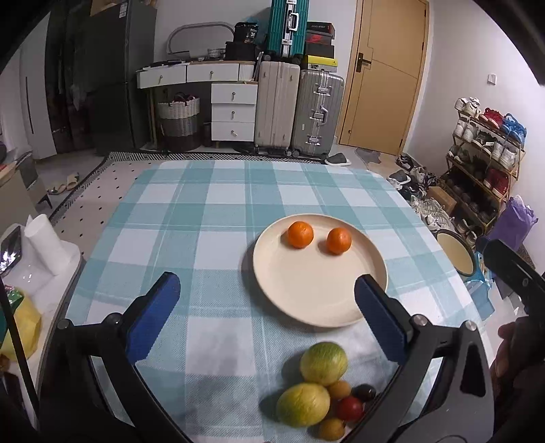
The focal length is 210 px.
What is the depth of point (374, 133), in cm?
243.6
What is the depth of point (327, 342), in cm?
18.9
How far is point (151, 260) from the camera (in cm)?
29.6
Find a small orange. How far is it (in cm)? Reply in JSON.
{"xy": [299, 232], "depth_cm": 32.9}
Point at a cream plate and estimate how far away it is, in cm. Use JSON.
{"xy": [309, 283], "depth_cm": 29.2}
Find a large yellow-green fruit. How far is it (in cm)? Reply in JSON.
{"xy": [324, 362], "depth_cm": 16.3}
